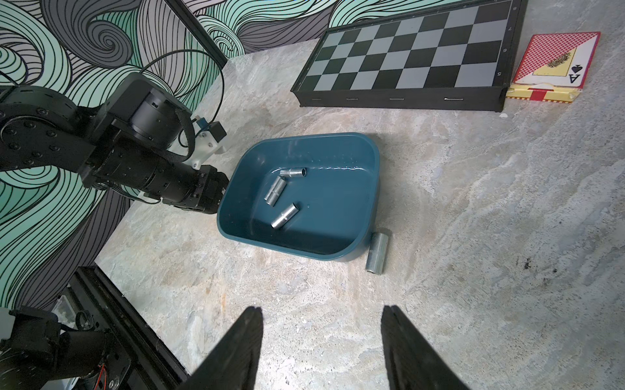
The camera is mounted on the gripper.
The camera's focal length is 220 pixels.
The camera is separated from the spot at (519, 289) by 207 millimetres.
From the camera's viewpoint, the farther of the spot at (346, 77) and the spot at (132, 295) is the spot at (132, 295).
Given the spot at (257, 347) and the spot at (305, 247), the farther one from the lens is the spot at (305, 247).
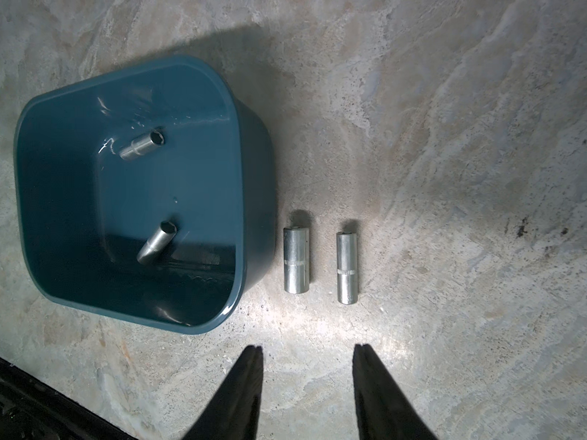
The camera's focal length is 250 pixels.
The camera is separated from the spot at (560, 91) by 129 millimetres.
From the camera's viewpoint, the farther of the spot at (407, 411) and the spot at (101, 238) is the spot at (101, 238).
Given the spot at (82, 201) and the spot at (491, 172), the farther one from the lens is the spot at (82, 201).
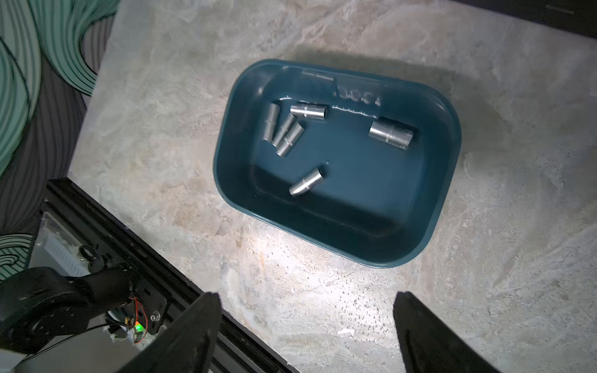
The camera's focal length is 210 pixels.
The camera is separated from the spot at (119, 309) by 365 millimetres.
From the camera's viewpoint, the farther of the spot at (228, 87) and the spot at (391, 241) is the spot at (228, 87).
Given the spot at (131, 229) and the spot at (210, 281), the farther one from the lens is the spot at (131, 229).
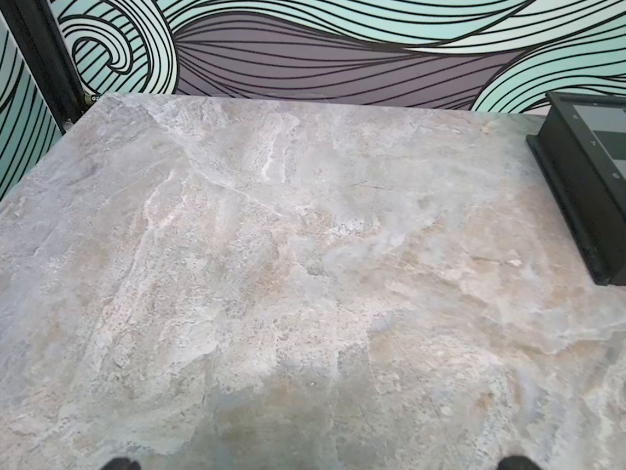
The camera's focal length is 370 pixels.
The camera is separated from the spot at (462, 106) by 417 millimetres.
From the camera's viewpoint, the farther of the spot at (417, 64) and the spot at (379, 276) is the spot at (417, 64).
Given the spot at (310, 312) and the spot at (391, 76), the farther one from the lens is the spot at (391, 76).
